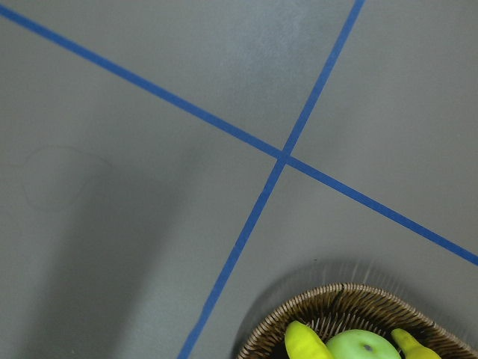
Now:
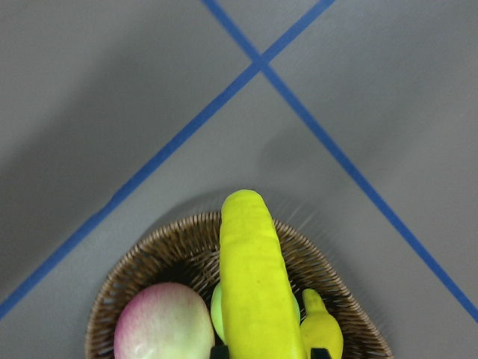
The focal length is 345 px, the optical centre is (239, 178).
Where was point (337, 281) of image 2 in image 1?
moved
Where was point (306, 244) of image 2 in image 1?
moved
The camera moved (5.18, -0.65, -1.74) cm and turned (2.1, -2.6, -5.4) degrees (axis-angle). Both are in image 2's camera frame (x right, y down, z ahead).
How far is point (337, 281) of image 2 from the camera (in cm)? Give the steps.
Match in image 1: it moved, so can't triangulate
Estimated depth ≈ 32.1 cm
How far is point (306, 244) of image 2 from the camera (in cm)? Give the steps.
Match in image 1: it moved, so can't triangulate
Estimated depth ≈ 31.4 cm
